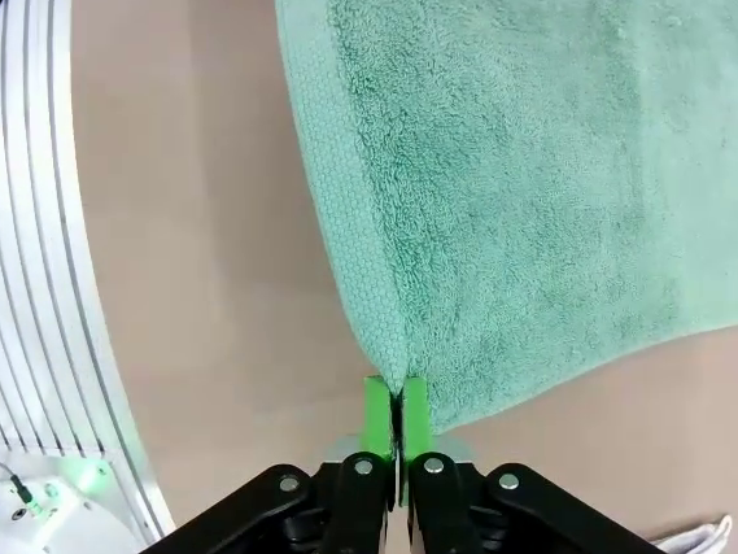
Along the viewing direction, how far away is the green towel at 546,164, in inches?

7.7

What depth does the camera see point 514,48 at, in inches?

7.2

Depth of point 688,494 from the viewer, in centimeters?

27.1

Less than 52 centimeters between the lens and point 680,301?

Yes.

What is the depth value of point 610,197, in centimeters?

20.3

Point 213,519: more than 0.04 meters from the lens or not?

Yes.

